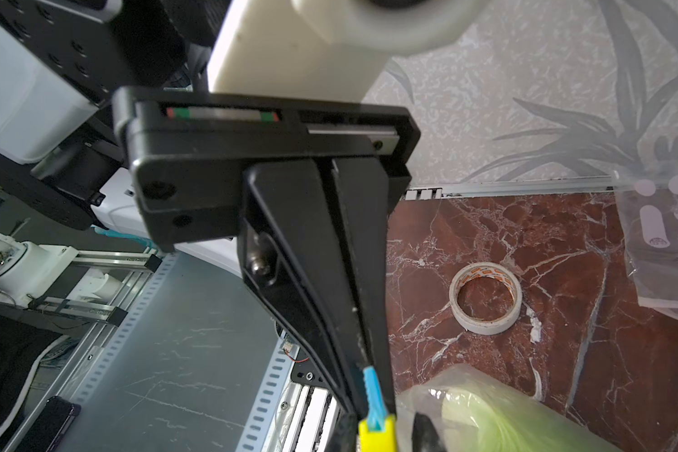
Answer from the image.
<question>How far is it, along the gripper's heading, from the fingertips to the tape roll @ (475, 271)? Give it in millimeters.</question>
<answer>324</answer>
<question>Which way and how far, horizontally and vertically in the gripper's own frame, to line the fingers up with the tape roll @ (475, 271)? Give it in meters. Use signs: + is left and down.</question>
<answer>-0.132, 0.131</answer>
